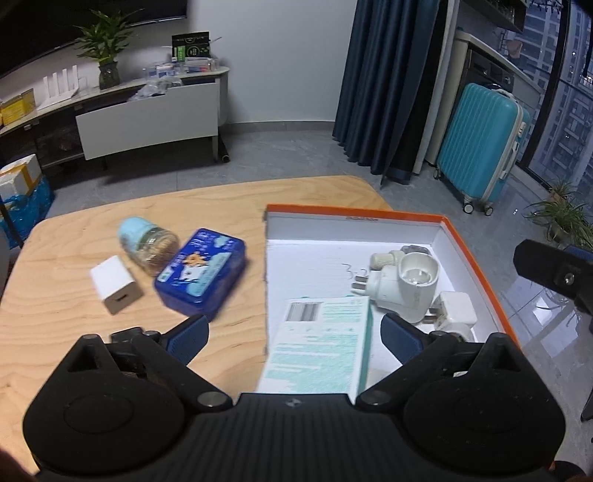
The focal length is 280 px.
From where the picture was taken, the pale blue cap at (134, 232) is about 248 millimetres away.
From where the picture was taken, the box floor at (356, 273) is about 291 millimetres away.
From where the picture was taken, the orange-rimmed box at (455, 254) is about 290 millimetres away.
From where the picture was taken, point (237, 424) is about 51 millimetres away.
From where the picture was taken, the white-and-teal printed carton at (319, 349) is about 181 millimetres away.
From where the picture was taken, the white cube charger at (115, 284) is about 220 millimetres away.
